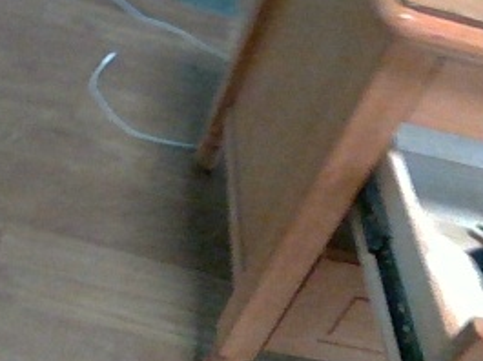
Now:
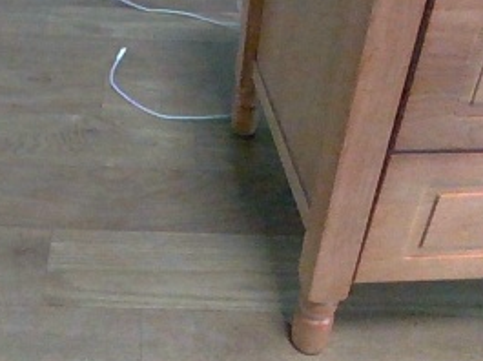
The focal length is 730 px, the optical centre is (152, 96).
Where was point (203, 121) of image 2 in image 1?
[168, 146]
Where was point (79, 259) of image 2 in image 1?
[24, 257]
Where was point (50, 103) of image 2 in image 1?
[30, 93]
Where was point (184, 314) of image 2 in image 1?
[108, 332]
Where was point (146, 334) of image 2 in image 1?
[70, 344]
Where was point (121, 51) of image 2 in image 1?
[108, 56]
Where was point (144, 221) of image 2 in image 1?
[92, 233]
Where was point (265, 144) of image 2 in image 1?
[220, 183]
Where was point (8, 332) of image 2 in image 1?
out of view
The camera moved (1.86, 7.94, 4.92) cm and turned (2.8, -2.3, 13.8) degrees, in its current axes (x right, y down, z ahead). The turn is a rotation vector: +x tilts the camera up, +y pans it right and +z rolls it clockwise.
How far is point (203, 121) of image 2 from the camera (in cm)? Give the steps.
In image 1: (168, 146)
Lens distortion: small
With the camera's turn undone = (168, 146) rotated by (-2.8, 2.3, -13.8) degrees = (213, 173)
Shift in y = 173 − 121 = 52 px
Pixels from centre = 173 − 96 = 77 px
Depth = (focal length × move down − pixels from centre × move ahead) / shift = (730 × 7.94 − 77 × 4.92) / 52 = (5796.2 − 378.84) / 52 = 5417.36 / 52 = 104.2 cm
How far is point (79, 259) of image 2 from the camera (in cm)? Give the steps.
In image 1: (24, 257)
Lens distortion: small
With the camera's turn undone = (24, 257) rotated by (-2.8, 2.3, -13.8) degrees = (99, 316)
Shift in y = 316 − 259 = 57 px
Pixels from centre = 316 − 96 = 220 px
Depth = (focal length × move down − pixels from centre × move ahead) / shift = (730 × 7.94 − 220 × 4.92) / 57 = (5796.2 − 1082.4) / 57 = 4713.8 / 57 = 82.7 cm
